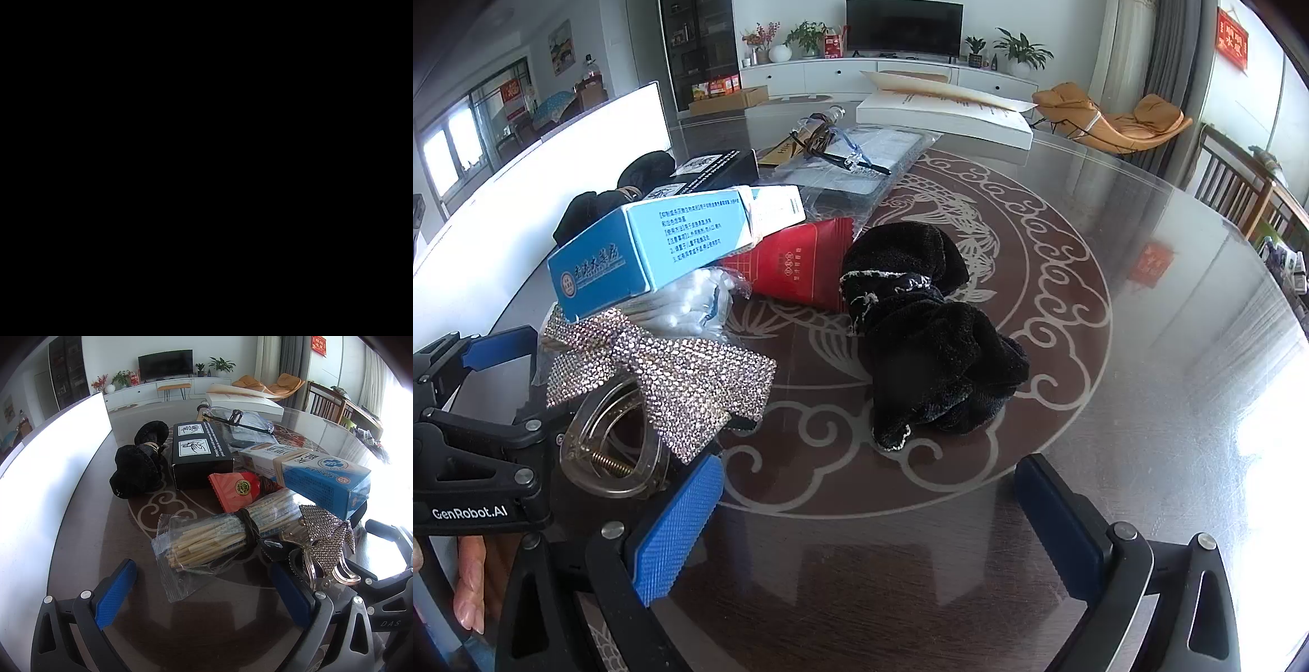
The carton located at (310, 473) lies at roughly 7.6 centimetres from the camera.
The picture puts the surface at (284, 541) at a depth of 9.5 centimetres.
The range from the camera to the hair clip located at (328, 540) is 7.1 centimetres.
